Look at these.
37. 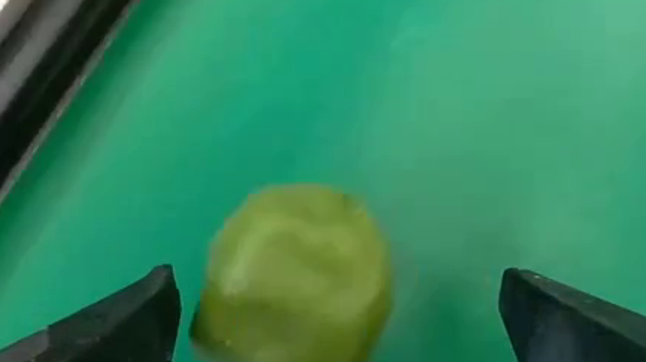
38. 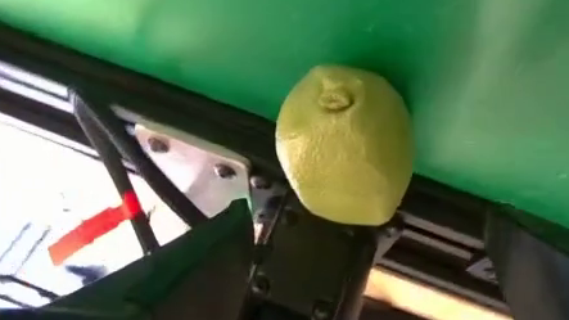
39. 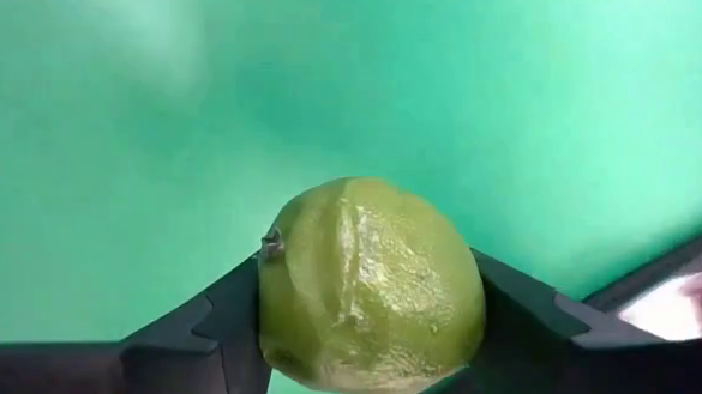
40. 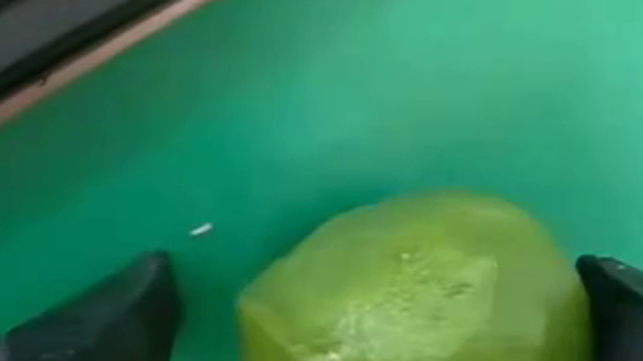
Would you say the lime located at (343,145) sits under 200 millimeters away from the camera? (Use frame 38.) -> yes
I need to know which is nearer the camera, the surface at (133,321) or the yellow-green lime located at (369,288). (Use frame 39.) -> The closer one is the yellow-green lime located at (369,288).
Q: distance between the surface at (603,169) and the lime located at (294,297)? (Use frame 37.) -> About 103 millimeters, straight-line.
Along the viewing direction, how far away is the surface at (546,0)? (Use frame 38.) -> It's 96 millimeters away.
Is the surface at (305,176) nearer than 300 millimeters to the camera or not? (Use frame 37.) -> yes
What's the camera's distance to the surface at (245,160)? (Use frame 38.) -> Its depth is about 172 millimeters.
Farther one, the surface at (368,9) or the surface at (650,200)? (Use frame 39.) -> The surface at (650,200), I'd say.
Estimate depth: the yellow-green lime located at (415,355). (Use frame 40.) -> Close to 84 millimeters.
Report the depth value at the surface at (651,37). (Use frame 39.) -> Approximately 225 millimeters.
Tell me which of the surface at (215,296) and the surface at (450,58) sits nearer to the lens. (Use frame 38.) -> That would be the surface at (215,296).
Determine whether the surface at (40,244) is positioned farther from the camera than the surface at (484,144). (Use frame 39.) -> no
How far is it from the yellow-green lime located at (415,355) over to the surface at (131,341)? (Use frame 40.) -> ~37 millimeters
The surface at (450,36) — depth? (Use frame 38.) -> The camera is 115 millimeters from the surface at (450,36).
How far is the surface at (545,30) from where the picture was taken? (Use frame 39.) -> Depth: 206 millimeters.
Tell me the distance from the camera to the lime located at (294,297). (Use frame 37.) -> I'd say 100 millimeters.
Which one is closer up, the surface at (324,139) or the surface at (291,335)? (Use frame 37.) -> The surface at (291,335).
